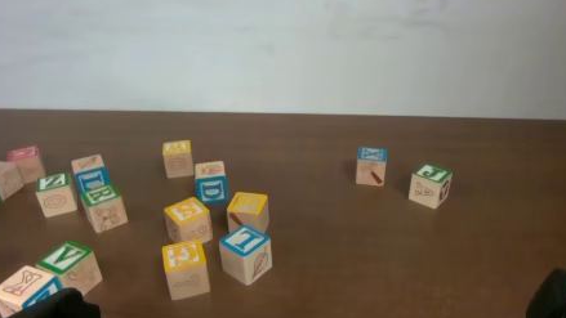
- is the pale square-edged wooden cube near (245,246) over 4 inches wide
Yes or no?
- no
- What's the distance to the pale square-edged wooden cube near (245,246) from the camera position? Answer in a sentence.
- The pale square-edged wooden cube near (245,246) sits 326 millimeters from the camera.
